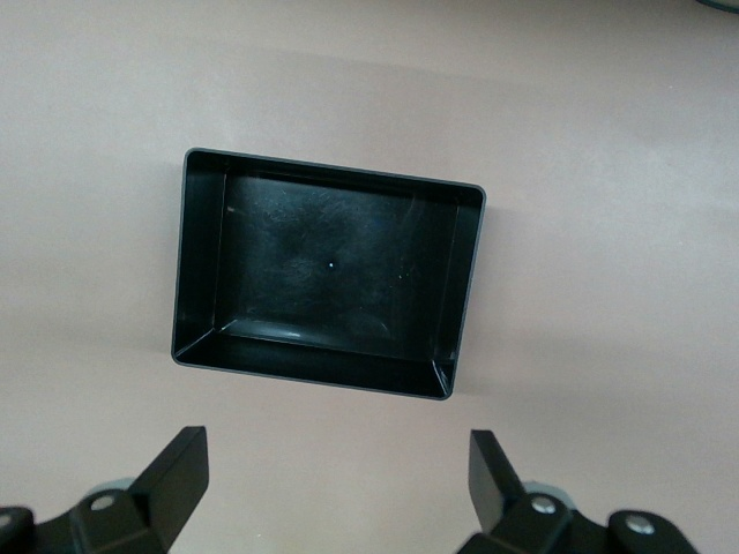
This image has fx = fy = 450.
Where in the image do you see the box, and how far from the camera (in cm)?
(x=462, y=278), 53 centimetres
